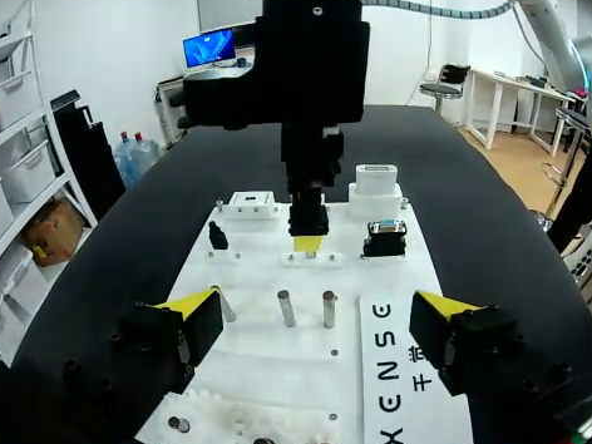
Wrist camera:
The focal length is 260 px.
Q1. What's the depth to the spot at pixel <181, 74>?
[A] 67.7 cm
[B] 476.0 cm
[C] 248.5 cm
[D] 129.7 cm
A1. C

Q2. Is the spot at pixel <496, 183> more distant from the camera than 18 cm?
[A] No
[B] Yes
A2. B

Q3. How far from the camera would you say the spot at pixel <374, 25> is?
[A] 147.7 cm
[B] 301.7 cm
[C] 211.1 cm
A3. C

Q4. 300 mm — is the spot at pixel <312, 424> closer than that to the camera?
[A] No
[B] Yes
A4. B

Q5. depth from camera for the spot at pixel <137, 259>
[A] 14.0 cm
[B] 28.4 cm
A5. B

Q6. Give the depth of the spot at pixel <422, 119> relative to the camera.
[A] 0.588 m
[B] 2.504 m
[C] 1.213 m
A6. A

